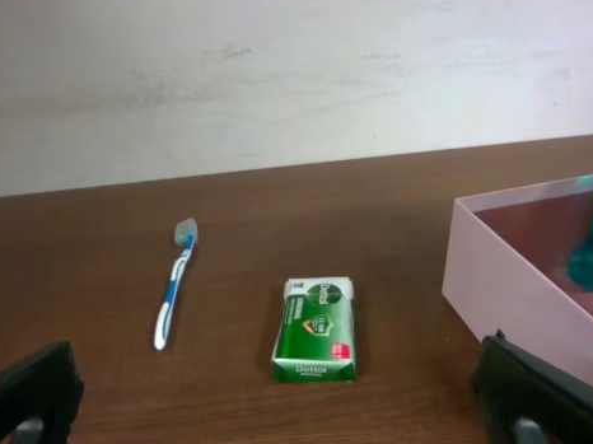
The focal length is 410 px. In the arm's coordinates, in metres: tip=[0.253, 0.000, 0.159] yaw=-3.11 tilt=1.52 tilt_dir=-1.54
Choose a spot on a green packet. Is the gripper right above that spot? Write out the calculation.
Green packet: at (313, 353)
Spot straight below the gripper: below the image
Gap right in the image: about 0.009 m
Gap up in the image: about 0.132 m
Image right, in the arm's axes = (cos(yaw), sin(yaw)) = (cos(-3.11), sin(-3.11)) = (-1.000, -0.032)
Image up, in the arm's axes = (-sin(yaw), cos(yaw)) = (0.032, -1.000)
Move = gap right * image right + gap up * image up = 0.009 * (-1.000, -0.032) + 0.132 * (0.032, -1.000) = (-0.005, -0.132) m
New position = tip + move = (0.253, 0.000) + (-0.005, -0.132) = (0.248, -0.132) m
Length of the move = sqrt((-0.005)^2 + (-0.132)^2) = 0.132 m
Lined up (within 0.02 m)? 0.132 >= 0.02, so no
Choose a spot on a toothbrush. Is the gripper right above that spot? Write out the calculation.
Toothbrush: at (186, 234)
Spot straight below the gripper: below the image
Gap right in the image: about -0.120 m
Gap up in the image: about 0.328 m
Image right, in the arm's axes = (cos(yaw), sin(yaw)) = (cos(-3.11), sin(-3.11)) = (-1.000, -0.032)
Image up, in the arm's axes = (-sin(yaw), cos(yaw)) = (0.032, -1.000)
Move = gap right * image right + gap up * image up = -0.120 * (-1.000, -0.032) + 0.328 * (0.032, -1.000) = (0.130, -0.324) m
New position = tip + move = (0.253, 0.000) + (0.130, -0.324) = (0.383, -0.324) m
Length of the move = sqrt(0.130^2 + (-0.324)^2) = 0.349 m
Lined up (within 0.02 m)? 0.349 >= 0.02, so no
